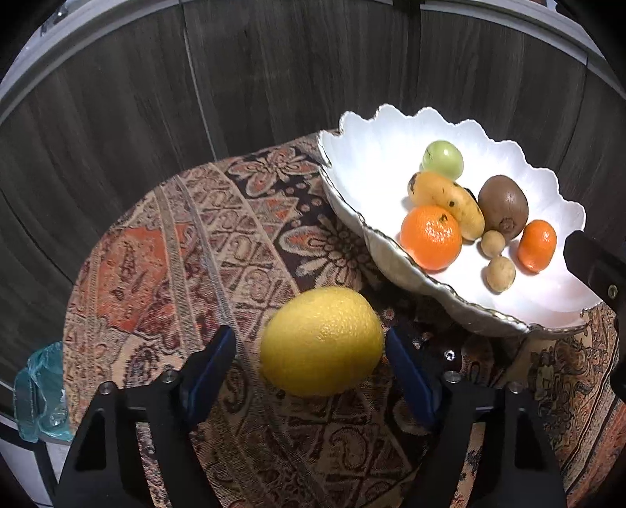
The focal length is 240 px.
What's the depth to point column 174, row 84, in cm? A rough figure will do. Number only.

23

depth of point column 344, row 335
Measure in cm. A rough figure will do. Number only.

10

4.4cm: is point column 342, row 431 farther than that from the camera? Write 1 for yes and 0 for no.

1

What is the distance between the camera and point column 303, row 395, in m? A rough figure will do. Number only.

0.10

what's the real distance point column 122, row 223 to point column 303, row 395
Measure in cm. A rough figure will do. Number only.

29

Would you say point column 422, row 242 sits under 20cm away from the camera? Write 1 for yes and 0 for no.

1

